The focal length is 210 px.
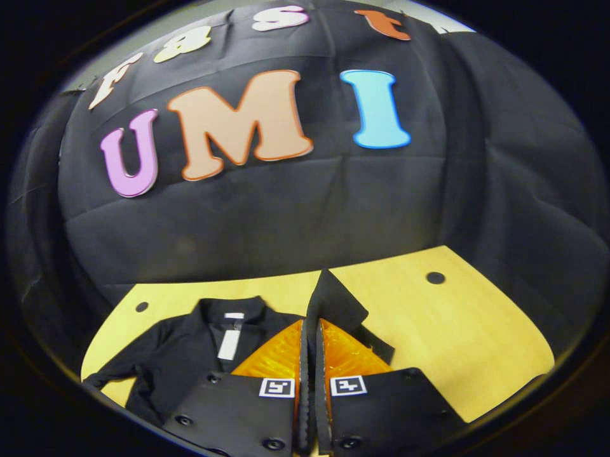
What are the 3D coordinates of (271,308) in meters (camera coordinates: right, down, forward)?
(-0.074, 0.193, 0.417)

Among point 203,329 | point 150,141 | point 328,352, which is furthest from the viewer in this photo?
point 150,141

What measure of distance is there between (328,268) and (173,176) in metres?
0.552

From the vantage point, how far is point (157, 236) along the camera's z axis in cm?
54.7

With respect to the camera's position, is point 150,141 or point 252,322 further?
point 150,141

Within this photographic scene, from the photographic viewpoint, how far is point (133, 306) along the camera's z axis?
43.6 centimetres

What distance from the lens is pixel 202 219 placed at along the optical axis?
1.782 ft

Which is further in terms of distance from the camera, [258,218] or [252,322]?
[258,218]

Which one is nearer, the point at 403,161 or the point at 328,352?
the point at 328,352

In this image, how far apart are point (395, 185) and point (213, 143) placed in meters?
0.501

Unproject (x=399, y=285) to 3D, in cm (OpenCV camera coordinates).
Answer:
(22.0, 14.4, 43.5)

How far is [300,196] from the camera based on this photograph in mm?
541

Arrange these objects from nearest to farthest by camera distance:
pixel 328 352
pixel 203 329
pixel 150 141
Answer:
1. pixel 328 352
2. pixel 203 329
3. pixel 150 141

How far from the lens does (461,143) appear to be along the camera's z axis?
1.645ft

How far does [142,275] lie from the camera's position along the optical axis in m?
0.581

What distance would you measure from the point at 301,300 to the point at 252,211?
290 mm

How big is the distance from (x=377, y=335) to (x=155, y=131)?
78.3 centimetres

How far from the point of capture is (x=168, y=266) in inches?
22.99

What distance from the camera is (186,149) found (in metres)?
0.461

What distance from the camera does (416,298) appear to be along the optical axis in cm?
37.8

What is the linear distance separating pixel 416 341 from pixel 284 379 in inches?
12.63

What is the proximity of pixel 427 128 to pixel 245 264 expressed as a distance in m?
0.726

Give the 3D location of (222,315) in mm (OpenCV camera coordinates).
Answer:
(-185, 216, 404)
